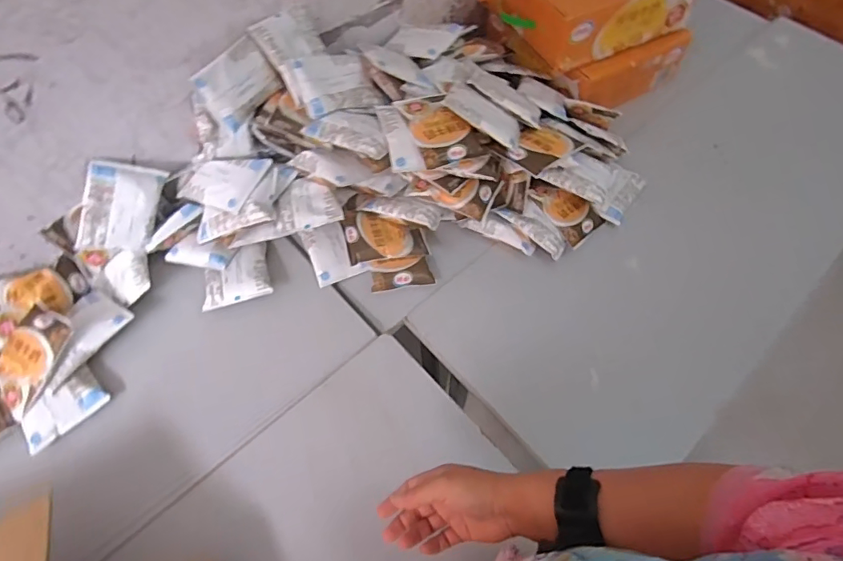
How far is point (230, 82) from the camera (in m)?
0.715
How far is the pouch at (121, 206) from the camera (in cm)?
71.8
